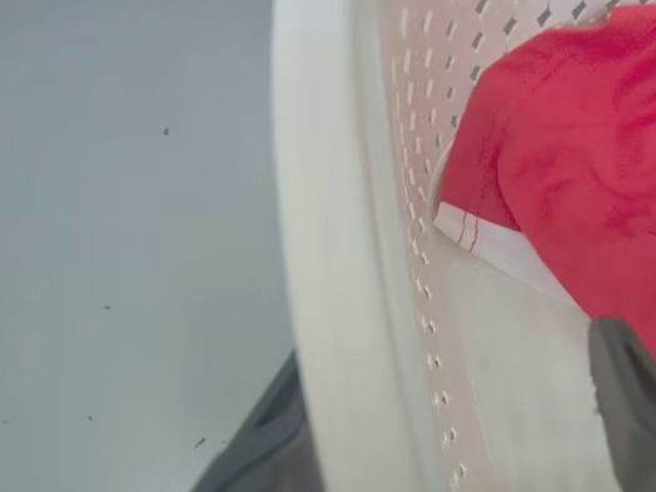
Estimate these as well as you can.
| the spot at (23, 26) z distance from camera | 28.1 cm |
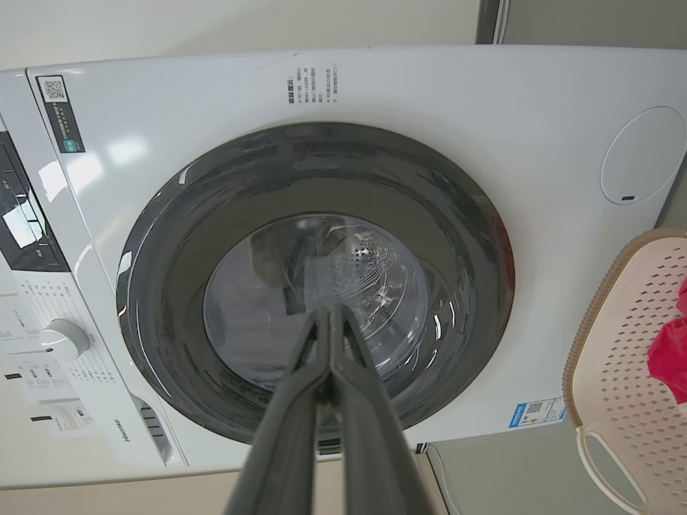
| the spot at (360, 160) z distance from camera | 36.9 cm |
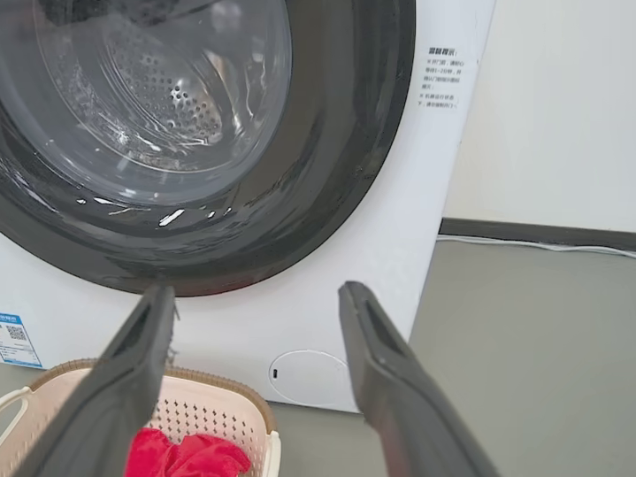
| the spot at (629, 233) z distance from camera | 124.4 cm |
